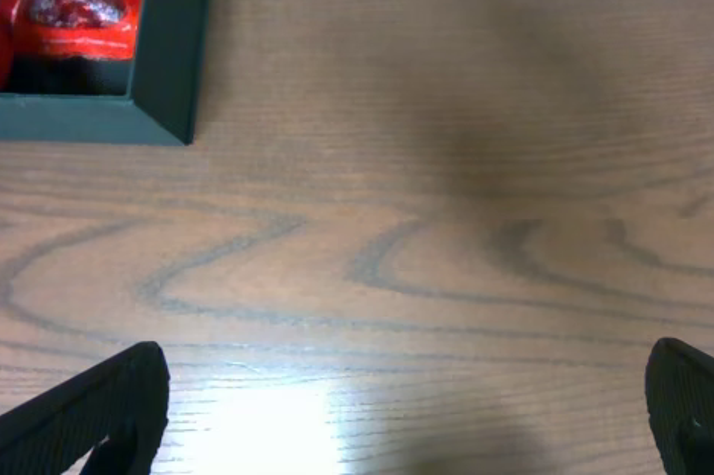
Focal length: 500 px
> For the next grasp on the box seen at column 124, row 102, shift left or shift right?
Left
> Estimate the camera's range to the box.
Around 25.0cm
> In the end effector's frame, where vertically is the box compared with the gripper's line of pointing?
Up by 1.2cm
